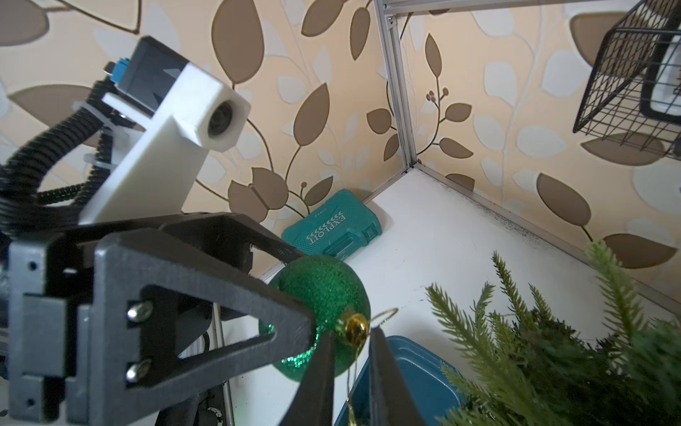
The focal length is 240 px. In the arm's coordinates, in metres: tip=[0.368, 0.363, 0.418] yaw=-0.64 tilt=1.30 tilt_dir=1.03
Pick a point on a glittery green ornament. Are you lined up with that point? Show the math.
Glittery green ornament: pixel (324, 291)
Going straight down, the gripper lands at: (353, 351)
Offset right in the image ≈ -0.009 m
Offset up in the image ≈ 0.020 m
Image right, in the arm's axes = (cos(yaw), sin(yaw)) = (cos(-0.64), sin(-0.64)) = (0.802, -0.597)
Image up, in the arm's axes = (-sin(yaw), cos(yaw)) = (0.597, 0.802)
Move = offset right × image right + offset up × image up = -0.009 × (0.802, -0.597) + 0.020 × (0.597, 0.802) = (0.005, 0.021) m
Goal = tip + move = (0.368, 0.363) + (0.005, 0.021) = (0.373, 0.384) m
Distance to move = √(0.005² + 0.021²) = 0.022 m
Lined up (within 0.02 m)? 0.022 ≥ 0.02, so no
